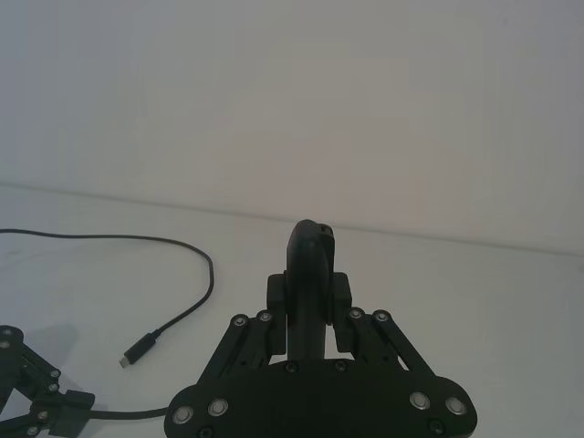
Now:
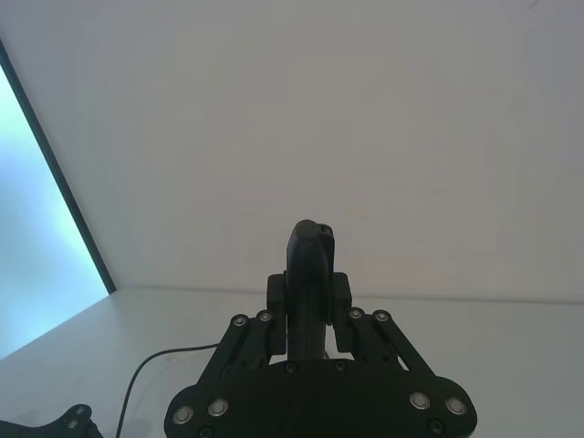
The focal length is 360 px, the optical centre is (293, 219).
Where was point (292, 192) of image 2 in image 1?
[198, 89]
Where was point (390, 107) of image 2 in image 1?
[317, 19]
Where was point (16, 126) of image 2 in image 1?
out of view
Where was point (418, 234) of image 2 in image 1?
[316, 158]
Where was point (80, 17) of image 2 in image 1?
out of view
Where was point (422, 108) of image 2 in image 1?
[346, 28]
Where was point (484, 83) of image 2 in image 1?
[406, 19]
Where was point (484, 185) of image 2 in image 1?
[383, 120]
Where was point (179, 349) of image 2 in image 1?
[37, 236]
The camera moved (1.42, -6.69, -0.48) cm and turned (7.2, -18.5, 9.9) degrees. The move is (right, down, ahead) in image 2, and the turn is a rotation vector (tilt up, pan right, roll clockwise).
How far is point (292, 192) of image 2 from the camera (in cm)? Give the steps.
Match in image 1: (198, 89)
Lens distortion: small
Corrected for the turn = (198, 89) rotated by (-7.2, 18.5, -9.9) degrees = (302, 149)
Shift in y = 149 − 192 = -43 px
Pixels from centre = 149 − 219 = -70 px
Depth = (focal length × move down − pixels from centre × move ahead) / shift = (360 × (-6.69) − (-70) × (-0.48)) / (-43) = (-2408.4 − 33.6) / (-43) = -2442 / (-43) = 56.8 cm
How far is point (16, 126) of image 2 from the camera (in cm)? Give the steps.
Match in image 1: out of view, so can't triangulate
Depth by eye ≈ 72.6 cm
